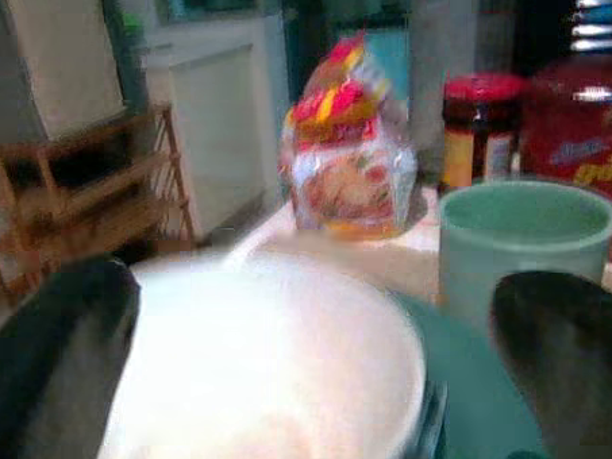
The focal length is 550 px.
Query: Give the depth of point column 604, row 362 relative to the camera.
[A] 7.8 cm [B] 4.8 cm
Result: A
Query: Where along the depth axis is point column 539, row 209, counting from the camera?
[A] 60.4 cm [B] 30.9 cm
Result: B
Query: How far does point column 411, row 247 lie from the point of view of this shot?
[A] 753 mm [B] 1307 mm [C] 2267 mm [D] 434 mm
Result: D
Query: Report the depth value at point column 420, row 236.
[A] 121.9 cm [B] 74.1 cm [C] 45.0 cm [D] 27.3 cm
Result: C
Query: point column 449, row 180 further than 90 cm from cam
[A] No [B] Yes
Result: A
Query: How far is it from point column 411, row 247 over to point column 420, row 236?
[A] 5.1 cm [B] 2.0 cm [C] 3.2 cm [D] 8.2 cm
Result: B
